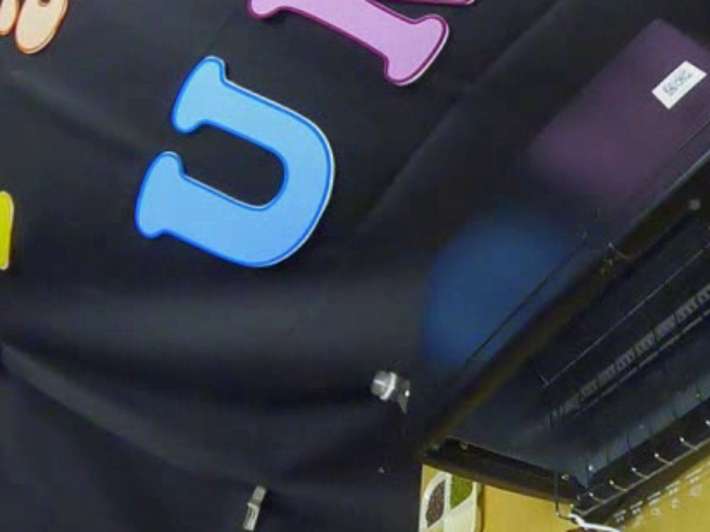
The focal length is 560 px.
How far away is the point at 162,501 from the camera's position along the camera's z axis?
98.2 cm

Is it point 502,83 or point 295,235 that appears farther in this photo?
point 295,235

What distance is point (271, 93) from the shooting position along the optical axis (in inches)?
30.46

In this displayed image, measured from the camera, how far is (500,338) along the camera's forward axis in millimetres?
299

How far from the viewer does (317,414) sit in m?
1.004

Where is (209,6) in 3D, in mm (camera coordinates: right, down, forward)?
(-257, -425, 726)

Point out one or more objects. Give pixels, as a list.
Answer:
- toaster oven (681,267)

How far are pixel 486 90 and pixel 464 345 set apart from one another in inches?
19.42

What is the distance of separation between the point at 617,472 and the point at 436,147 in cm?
55.7

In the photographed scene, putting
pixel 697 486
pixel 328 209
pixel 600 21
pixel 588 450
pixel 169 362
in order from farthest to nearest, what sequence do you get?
pixel 169 362
pixel 328 209
pixel 600 21
pixel 588 450
pixel 697 486

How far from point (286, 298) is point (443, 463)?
59.6 centimetres

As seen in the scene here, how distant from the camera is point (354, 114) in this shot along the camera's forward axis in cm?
76.5

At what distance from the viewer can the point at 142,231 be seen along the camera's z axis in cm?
91.9

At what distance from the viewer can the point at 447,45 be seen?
0.690 metres

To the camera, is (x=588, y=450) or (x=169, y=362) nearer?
(x=588, y=450)

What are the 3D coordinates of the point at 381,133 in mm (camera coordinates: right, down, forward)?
(26, -208, 769)

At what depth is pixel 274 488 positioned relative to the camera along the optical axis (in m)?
1.004

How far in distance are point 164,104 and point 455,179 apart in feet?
1.562
